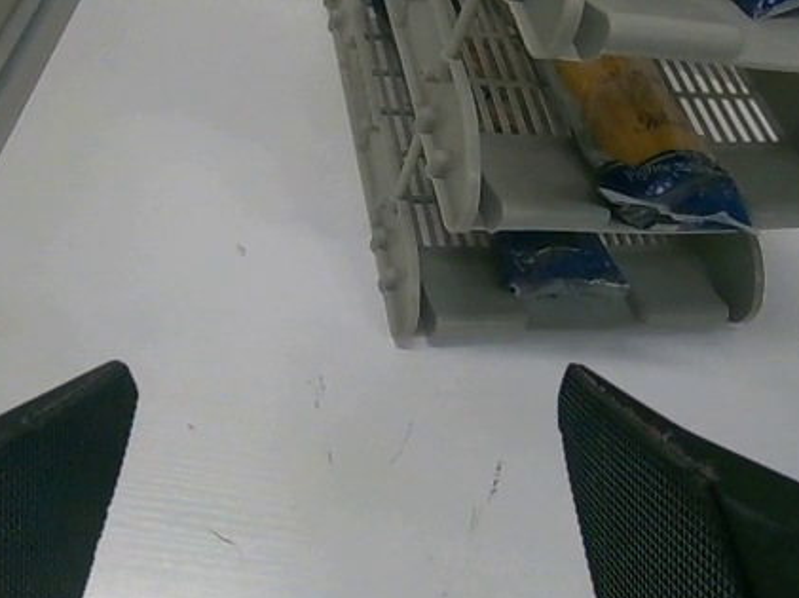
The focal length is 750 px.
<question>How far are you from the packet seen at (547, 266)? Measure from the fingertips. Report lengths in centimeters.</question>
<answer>30.7cm</answer>
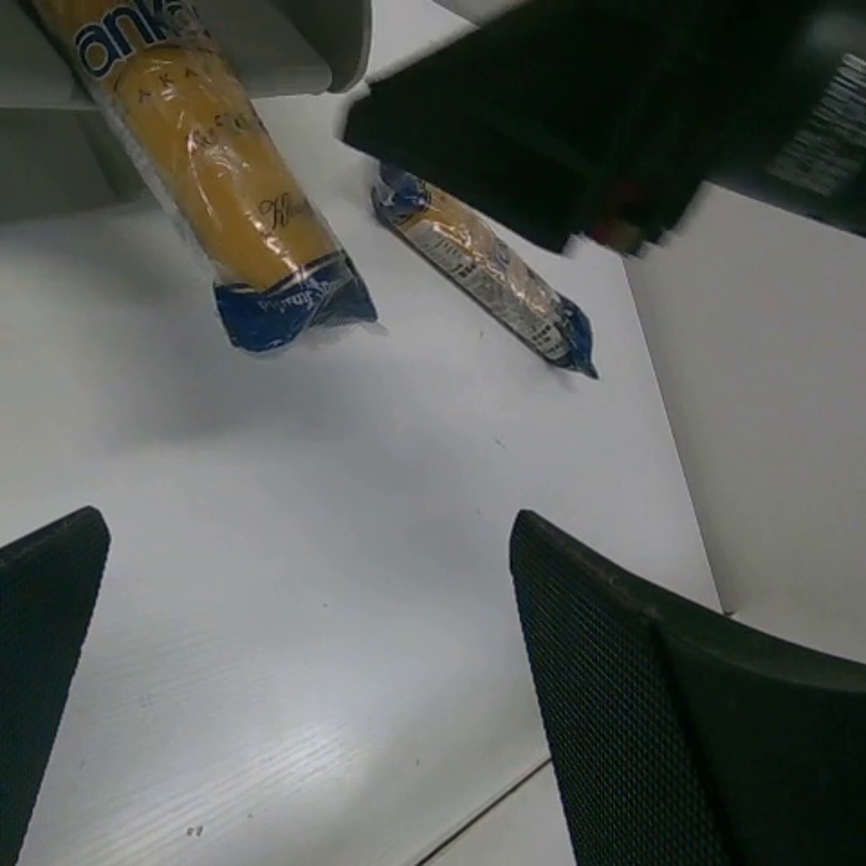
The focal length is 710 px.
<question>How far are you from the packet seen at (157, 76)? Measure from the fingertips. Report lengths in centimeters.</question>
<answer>17.9cm</answer>
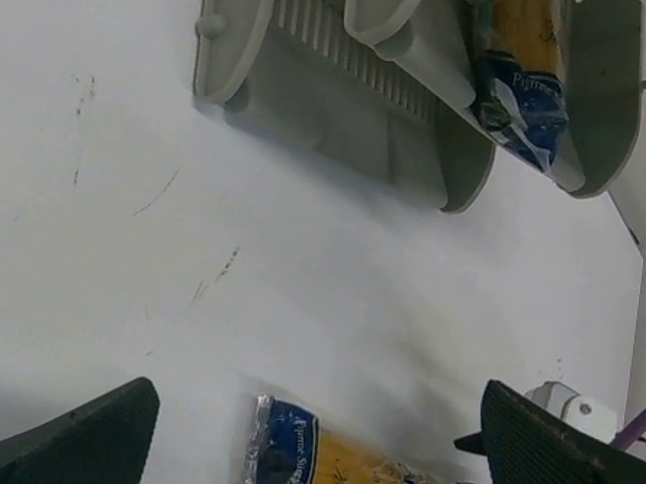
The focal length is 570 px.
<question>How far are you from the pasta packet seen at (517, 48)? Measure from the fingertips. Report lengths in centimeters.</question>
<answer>20.5cm</answer>
